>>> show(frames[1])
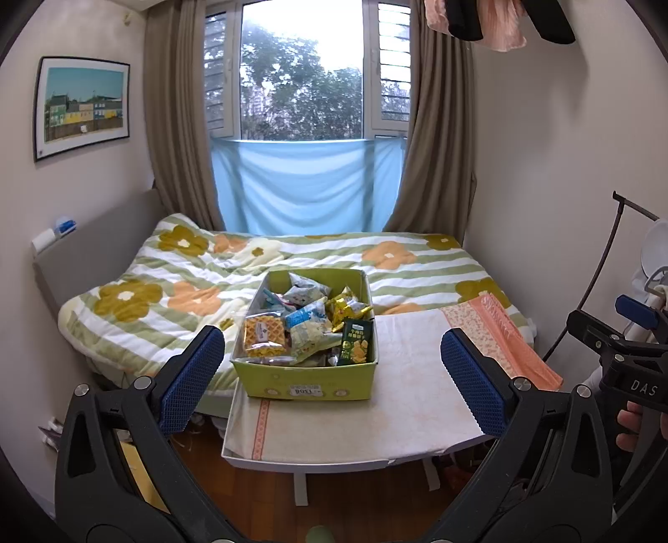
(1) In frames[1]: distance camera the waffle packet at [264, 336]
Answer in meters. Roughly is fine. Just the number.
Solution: 0.45
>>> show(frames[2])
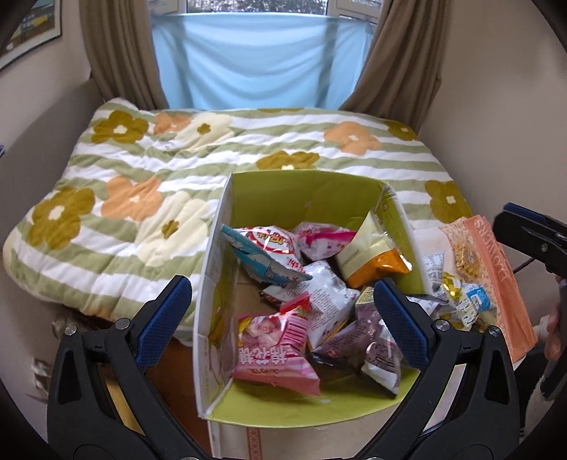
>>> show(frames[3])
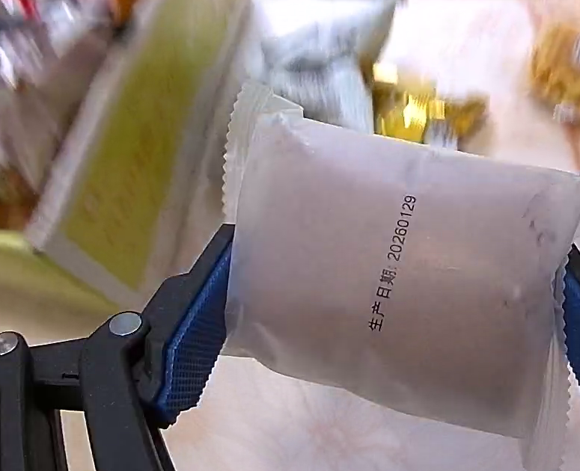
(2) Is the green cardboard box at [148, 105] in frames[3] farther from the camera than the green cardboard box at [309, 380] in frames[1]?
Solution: No.
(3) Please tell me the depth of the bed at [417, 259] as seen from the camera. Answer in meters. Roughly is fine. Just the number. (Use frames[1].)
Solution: 1.34
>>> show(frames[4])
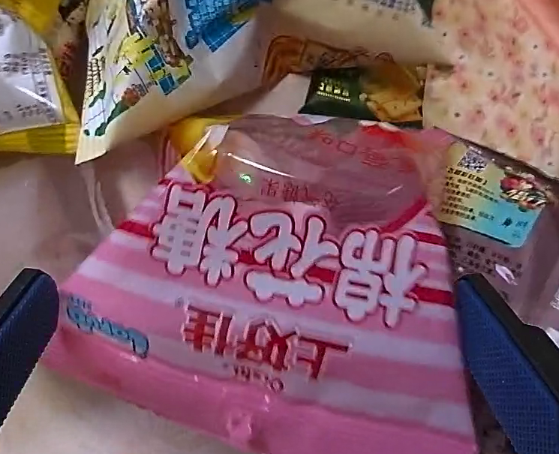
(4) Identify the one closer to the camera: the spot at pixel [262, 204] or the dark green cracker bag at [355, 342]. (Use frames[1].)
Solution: dark green cracker bag at [355, 342]
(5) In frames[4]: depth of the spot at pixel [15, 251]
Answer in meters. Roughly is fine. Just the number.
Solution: 0.14
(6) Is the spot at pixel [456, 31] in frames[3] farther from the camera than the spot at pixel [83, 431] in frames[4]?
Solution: Yes.
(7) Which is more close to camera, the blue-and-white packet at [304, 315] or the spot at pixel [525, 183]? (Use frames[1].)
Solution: blue-and-white packet at [304, 315]
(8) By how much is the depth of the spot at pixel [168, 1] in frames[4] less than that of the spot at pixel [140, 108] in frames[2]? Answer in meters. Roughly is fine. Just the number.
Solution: 0.93
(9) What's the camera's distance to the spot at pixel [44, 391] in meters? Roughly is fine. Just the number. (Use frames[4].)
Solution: 0.16
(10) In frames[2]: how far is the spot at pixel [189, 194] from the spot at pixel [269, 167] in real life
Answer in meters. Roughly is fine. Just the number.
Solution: 0.31
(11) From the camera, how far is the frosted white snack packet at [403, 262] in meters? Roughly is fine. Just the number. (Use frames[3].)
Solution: 0.10
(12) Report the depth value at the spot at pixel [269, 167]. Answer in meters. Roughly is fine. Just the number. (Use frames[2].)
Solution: 0.82
